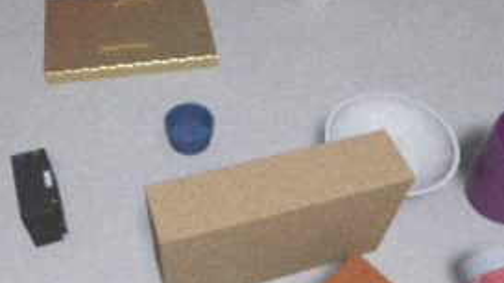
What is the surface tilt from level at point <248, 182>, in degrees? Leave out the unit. 0
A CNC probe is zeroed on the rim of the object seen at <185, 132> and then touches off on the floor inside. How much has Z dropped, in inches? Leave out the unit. 0.7
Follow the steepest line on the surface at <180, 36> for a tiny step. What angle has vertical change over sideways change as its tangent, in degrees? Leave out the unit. 0
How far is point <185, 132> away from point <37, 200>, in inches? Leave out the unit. 6.1
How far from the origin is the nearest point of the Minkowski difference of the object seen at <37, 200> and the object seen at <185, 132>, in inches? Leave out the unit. 4.1
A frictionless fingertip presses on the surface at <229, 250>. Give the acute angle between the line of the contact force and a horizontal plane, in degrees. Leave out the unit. 0
